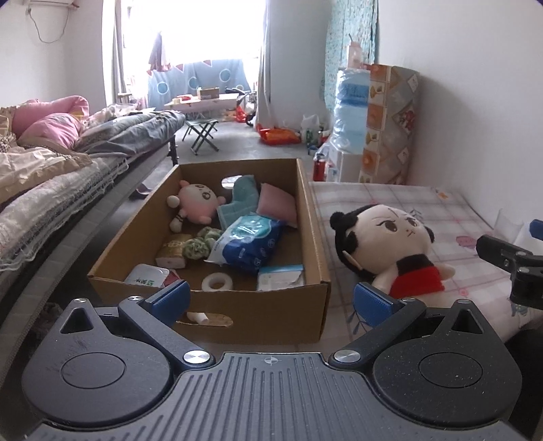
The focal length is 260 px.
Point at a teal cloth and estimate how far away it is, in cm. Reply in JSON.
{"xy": [241, 197], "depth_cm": 54.1}
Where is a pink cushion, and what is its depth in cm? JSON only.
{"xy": [277, 203], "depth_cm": 50.5}
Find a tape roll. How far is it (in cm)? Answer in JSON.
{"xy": [217, 281], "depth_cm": 39.3}
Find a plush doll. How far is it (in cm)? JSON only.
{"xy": [390, 244], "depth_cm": 30.9}
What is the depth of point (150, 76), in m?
3.224
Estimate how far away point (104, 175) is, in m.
0.682
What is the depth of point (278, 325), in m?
0.268
